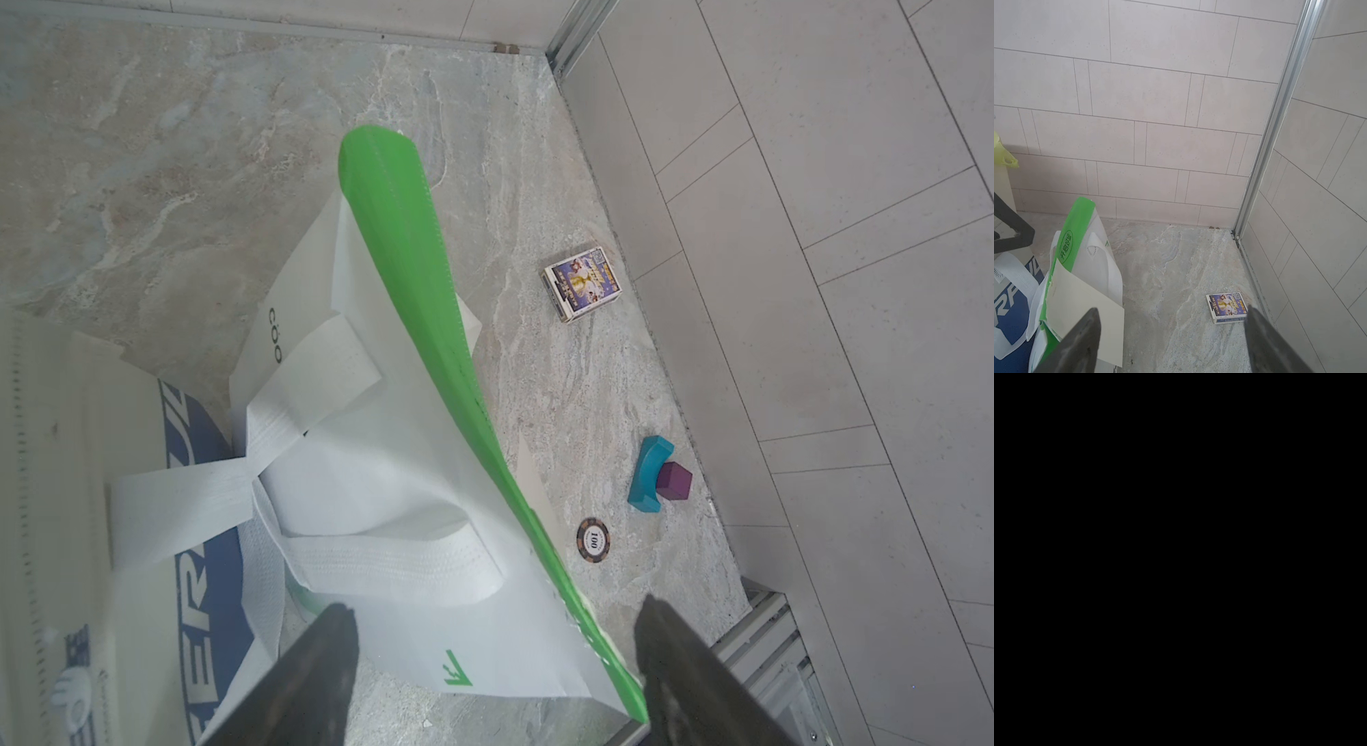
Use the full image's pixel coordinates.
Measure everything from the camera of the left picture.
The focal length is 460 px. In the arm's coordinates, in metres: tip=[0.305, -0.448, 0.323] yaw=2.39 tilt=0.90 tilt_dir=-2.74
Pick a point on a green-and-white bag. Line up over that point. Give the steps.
Green-and-white bag: pixel (388, 480)
Where the gripper would land: (401, 577)
Error right in the image ≈ -0.008 m
Error up in the image ≈ 0.029 m
Image right, in the arm's axes = (cos(yaw), sin(yaw)) = (cos(2.39), sin(2.39)) = (-0.731, 0.683)
Image up, in the arm's axes = (-sin(yaw), cos(yaw)) = (-0.683, -0.731)
Move = error right × image right + error up × image up = -0.008 × (-0.731, 0.683) + 0.029 × (-0.683, -0.731) = (-0.014, -0.027) m
Goal = tip + move = (0.305, -0.448) + (-0.014, -0.027) = (0.291, -0.475) m
Length of the move = √((-0.014)² + (-0.027)²) = 0.030 m
Lined up already (within 0.02 m)? 0.030 ≥ 0.02, so no
